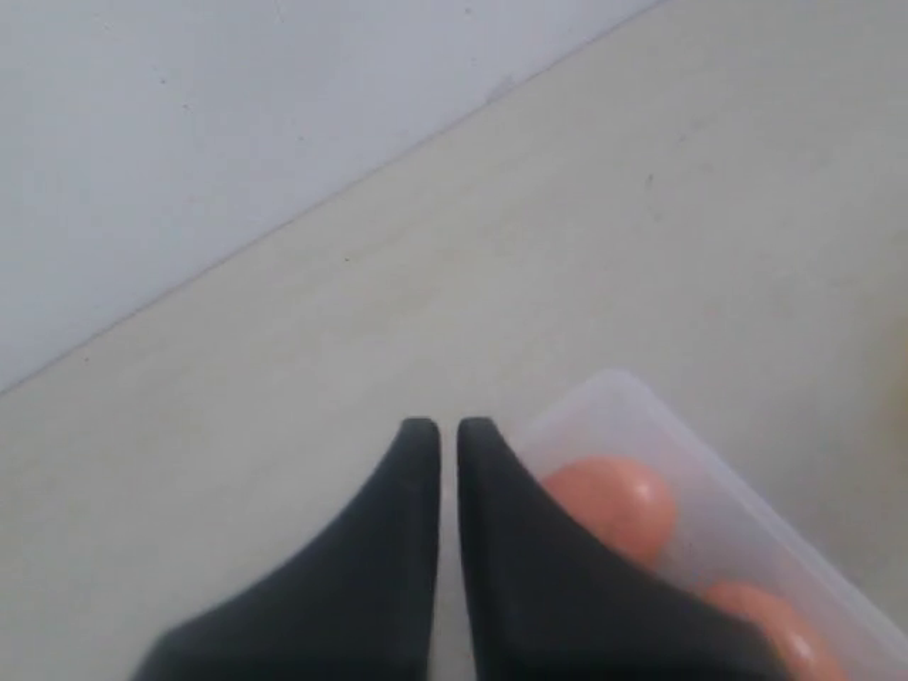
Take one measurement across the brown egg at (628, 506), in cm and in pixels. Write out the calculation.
Actual size ≈ 4.1 cm
Edge pixels: (573, 463), (669, 538)
Size in pixels = sqrt((669 - 573)^2 + (538 - 463)^2) = 122 px
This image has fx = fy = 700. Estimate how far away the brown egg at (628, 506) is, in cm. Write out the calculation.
Distance = focal length * actual size / size in pixels = 700 * 4.1 / 122 = 23.5 cm
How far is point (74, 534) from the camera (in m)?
0.319
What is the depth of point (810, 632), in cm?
23.5
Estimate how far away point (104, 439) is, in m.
0.344
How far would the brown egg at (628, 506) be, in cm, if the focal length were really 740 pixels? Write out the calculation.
Distance = focal length * actual size / size in pixels = 740 * 4.1 / 122 = 24.9 cm
